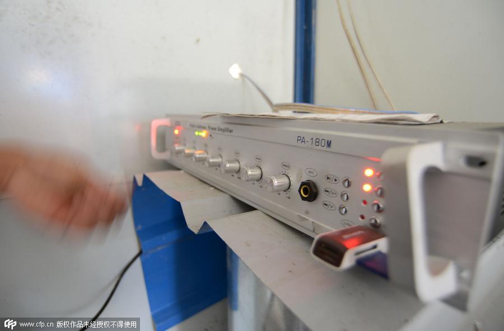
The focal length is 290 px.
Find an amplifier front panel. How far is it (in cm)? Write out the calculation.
Position in the image: (294, 161)
Edge pixels: (166, 140), (385, 203)
Apparent size = sqrt((385 - 166)^2 + (203 - 140)^2) = 228 px
True size ≈ 23.3 cm
Distance = focal length * true size / apparent size = 290 * 23.3 / 228 = 29.6 cm
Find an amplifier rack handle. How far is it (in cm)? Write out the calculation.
Position in the image: (154, 138)
Edge pixels: (158, 118), (158, 159)
Apparent size = 159 - 118 = 41 px
True size ≈ 7.7 cm
Distance = focal length * true size / apparent size = 290 * 7.7 / 41 = 54.5 cm
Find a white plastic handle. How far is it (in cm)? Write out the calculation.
Position in the image: (423, 264)
Edge pixels: (419, 145), (433, 299)
Apparent size = sqrt((433 - 419)^2 + (299 - 145)^2) = 155 px
True size ≈ 10.0 cm
Distance = focal length * true size / apparent size = 290 * 10.0 / 155 = 18.7 cm
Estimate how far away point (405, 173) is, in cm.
18.5
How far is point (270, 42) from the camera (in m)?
0.728
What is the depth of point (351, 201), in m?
0.259
